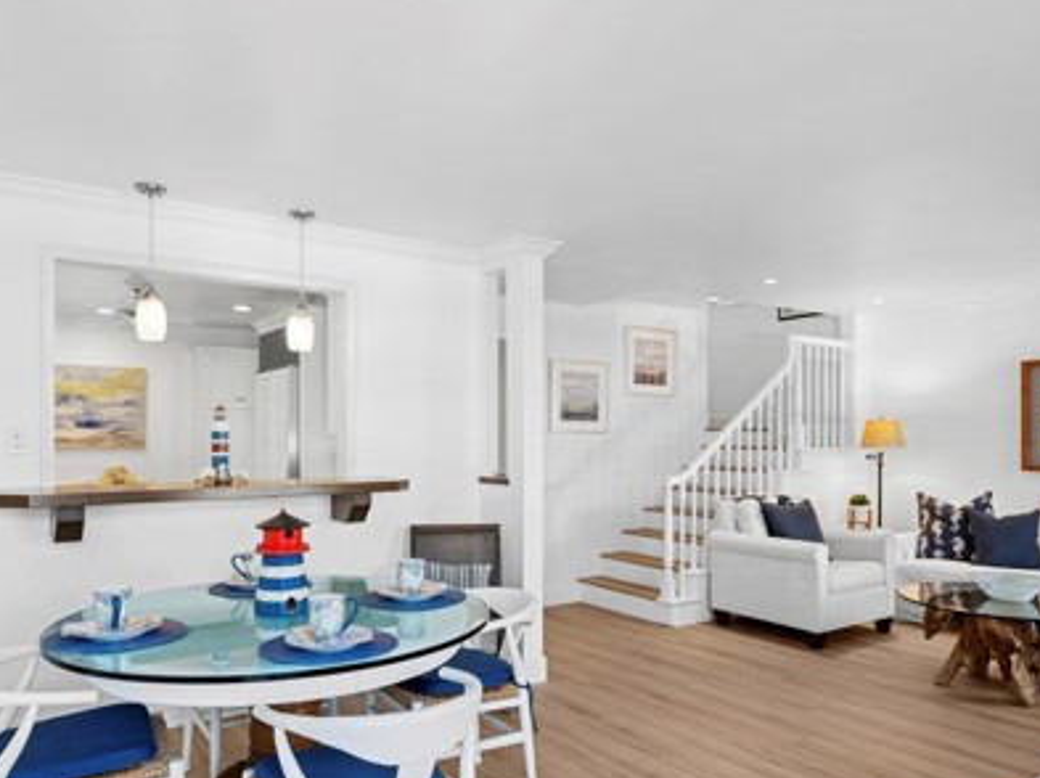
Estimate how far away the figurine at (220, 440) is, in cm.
357.6
